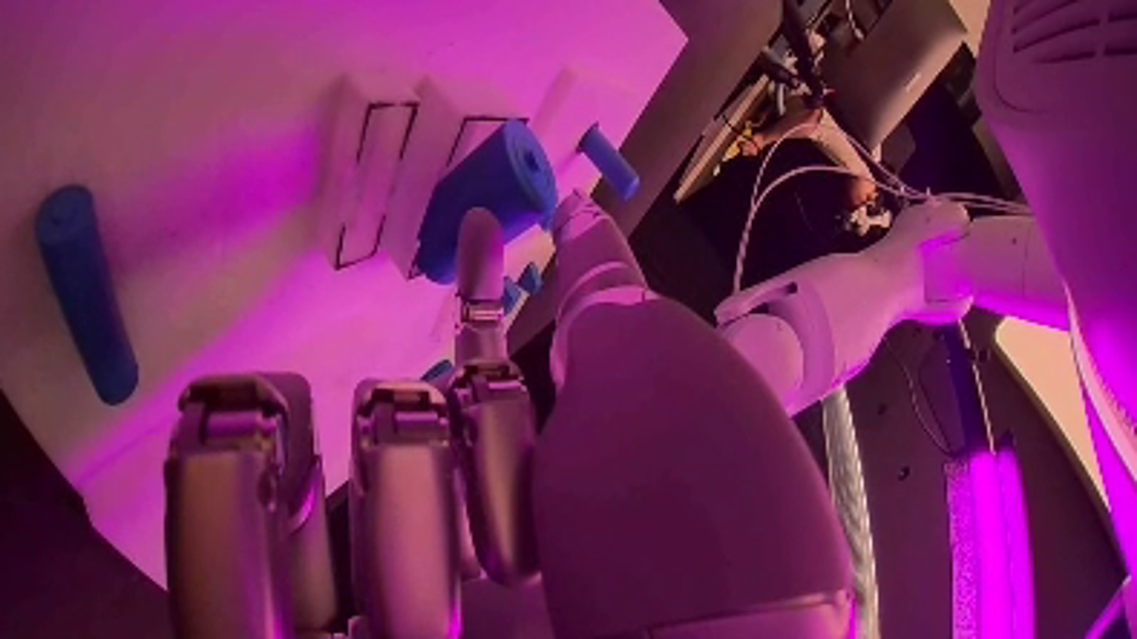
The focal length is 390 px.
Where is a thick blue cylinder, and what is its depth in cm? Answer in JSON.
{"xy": [510, 171], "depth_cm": 12.1}
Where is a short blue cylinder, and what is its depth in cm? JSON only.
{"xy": [605, 156], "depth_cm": 22.5}
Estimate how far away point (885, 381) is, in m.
2.123
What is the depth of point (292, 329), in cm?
14.2
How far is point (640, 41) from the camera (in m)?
0.210
